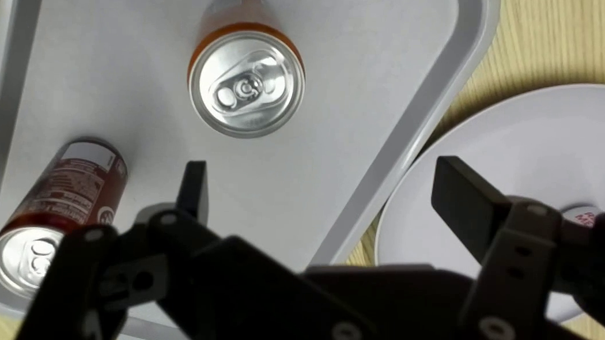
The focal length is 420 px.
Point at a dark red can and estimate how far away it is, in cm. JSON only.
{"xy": [71, 184], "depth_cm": 26.0}
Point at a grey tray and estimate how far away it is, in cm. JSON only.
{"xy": [347, 69], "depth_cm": 30.3}
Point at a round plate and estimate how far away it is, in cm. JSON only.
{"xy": [520, 150], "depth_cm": 33.8}
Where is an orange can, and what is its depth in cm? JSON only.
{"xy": [247, 86], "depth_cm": 19.7}
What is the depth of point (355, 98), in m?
0.31
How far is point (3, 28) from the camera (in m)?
0.27
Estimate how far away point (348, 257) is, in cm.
38.3
